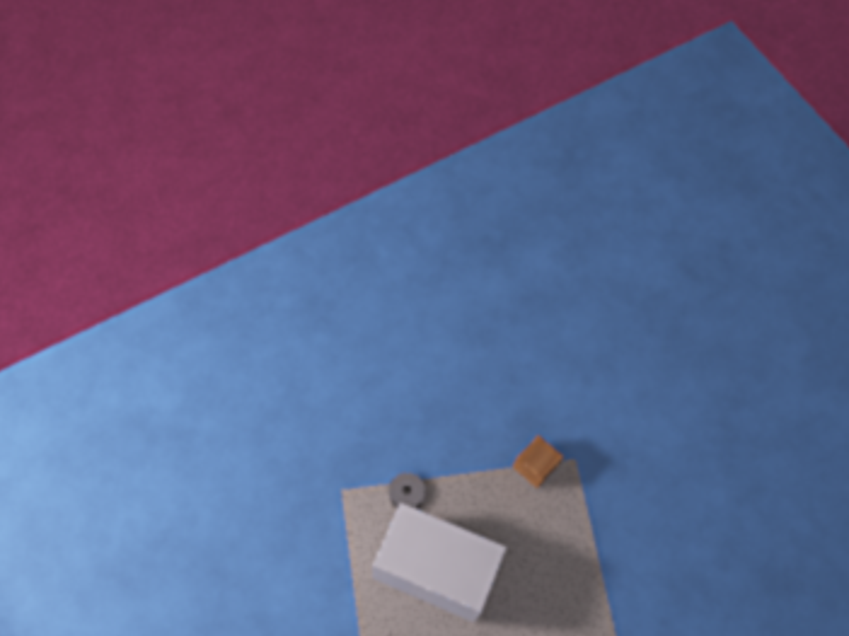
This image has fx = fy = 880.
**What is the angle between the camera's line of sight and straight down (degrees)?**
27°.

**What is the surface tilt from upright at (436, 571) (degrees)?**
90°.

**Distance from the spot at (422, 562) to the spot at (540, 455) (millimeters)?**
180 mm.

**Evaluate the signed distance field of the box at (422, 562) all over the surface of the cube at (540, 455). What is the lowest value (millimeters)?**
92 mm.

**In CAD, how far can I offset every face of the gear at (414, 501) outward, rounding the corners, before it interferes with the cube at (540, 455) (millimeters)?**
99 mm.

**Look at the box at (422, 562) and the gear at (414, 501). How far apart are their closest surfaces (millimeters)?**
10 mm.

